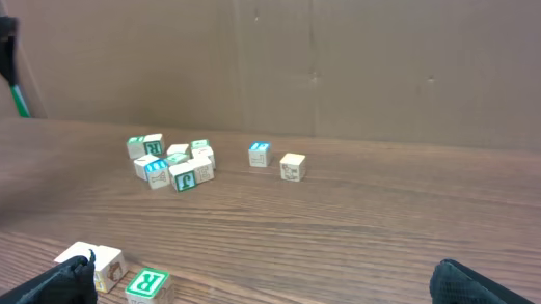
Q: Depth check: is the spot at column 539, row 38 in front of the spot at column 260, row 121 from the camera's point of view?
[A] Yes
[B] No
A: A
Q: I need to know if the spot at column 233, row 40 is closer than 200 cm to the camera.
[A] No
[B] Yes
A: B
Q: Which object, the spot at column 332, row 121 or the spot at column 167, row 180, has more distance to the camera?
[A] the spot at column 167, row 180
[B] the spot at column 332, row 121
A: B
Q: Compute the depth of the spot at column 261, row 97 in camera coordinates.
[A] 15.1 cm
[B] 24.7 cm
[C] 66.0 cm
[D] 40.3 cm
A: C
